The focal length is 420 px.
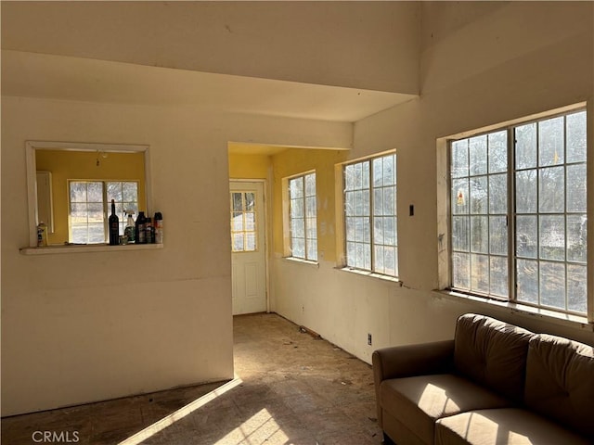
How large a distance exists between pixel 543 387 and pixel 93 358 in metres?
3.15

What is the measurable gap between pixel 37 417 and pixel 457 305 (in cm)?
320

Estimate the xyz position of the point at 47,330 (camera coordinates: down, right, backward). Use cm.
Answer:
(84, -193, -326)

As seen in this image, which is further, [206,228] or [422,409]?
[206,228]

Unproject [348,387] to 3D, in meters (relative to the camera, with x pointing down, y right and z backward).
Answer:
(1.38, 0.43, -3.55)

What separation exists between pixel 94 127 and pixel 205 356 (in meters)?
2.13

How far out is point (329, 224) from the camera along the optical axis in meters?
4.81

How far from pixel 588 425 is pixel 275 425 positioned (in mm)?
1871

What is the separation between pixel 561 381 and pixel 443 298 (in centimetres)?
117

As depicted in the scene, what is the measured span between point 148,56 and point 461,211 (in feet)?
7.84

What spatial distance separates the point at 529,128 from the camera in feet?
8.59

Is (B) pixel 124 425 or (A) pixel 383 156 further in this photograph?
(A) pixel 383 156

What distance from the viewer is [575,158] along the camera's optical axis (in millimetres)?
2352

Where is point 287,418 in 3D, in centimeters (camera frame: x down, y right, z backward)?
(141, -7, -304)

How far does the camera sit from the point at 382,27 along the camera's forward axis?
10.5 feet

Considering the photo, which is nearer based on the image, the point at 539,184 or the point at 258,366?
the point at 539,184

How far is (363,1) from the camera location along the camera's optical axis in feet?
10.2

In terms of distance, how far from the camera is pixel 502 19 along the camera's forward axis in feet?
8.72

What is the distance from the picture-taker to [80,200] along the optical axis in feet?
16.8

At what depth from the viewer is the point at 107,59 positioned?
2461 mm

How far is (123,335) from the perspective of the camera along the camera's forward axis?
3.47 metres

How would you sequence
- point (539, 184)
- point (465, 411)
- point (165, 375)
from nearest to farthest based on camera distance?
point (465, 411) → point (539, 184) → point (165, 375)

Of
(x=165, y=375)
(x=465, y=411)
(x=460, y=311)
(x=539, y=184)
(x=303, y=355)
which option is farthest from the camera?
(x=303, y=355)
